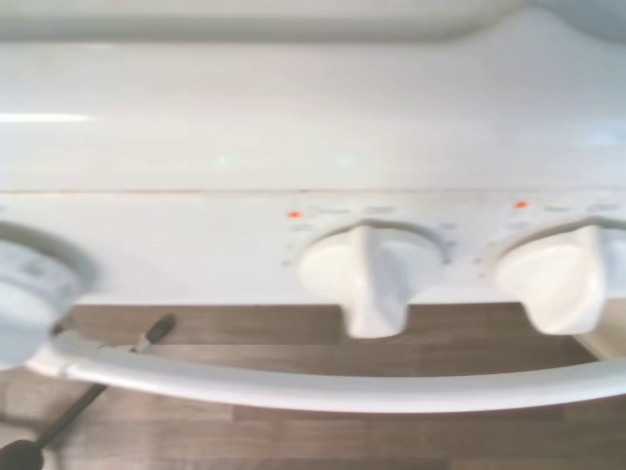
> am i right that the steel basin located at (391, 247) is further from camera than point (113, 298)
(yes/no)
steel basin not found
